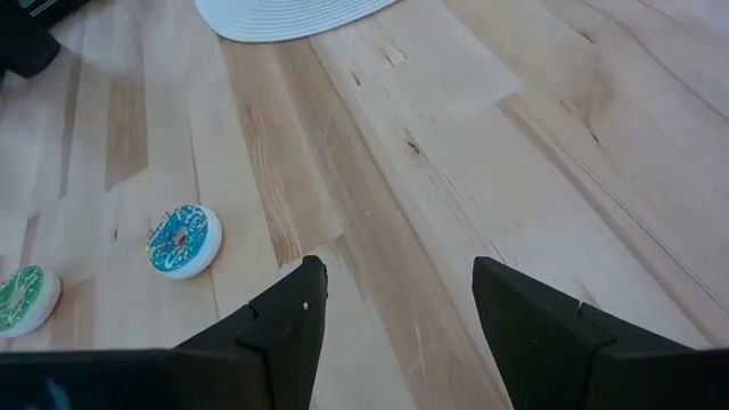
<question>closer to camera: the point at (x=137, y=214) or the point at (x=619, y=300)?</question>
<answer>The point at (x=619, y=300)</answer>
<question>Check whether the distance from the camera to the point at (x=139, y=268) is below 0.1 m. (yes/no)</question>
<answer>No</answer>
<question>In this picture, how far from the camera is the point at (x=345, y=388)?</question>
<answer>0.171 m</answer>
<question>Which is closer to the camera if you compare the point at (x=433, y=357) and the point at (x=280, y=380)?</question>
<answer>The point at (x=280, y=380)</answer>
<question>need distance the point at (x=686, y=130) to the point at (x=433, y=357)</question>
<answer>0.156 m</answer>
